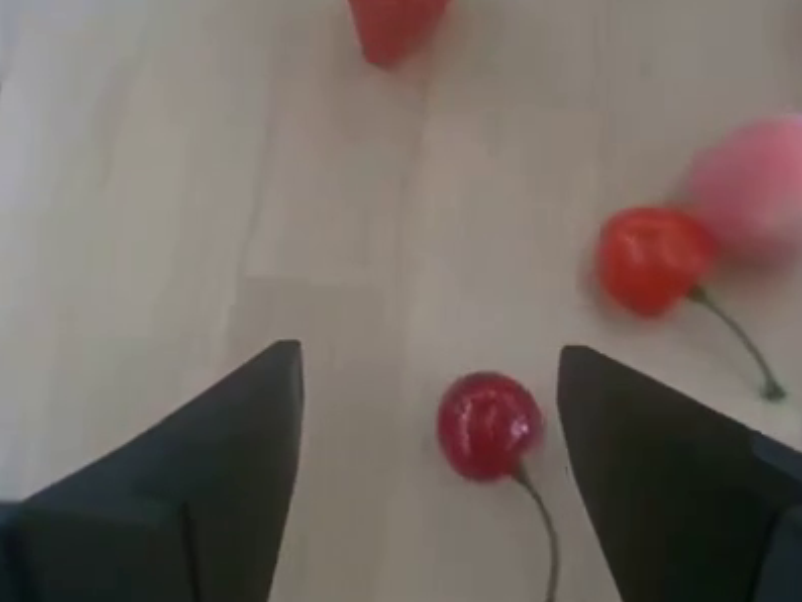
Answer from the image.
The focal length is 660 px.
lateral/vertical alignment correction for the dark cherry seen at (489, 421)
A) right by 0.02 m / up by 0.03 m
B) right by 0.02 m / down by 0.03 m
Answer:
B)
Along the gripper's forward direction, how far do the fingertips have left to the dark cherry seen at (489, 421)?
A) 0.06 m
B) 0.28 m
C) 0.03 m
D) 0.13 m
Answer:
C)
